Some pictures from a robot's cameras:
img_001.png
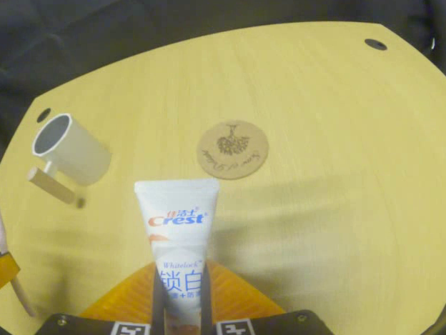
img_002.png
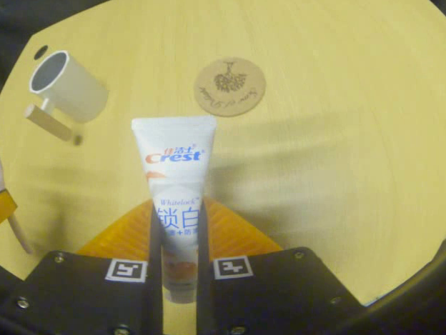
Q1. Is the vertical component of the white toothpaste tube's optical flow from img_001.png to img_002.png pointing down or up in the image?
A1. up

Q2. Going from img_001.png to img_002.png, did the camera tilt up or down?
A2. down

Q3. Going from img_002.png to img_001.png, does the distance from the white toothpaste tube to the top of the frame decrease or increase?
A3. increase

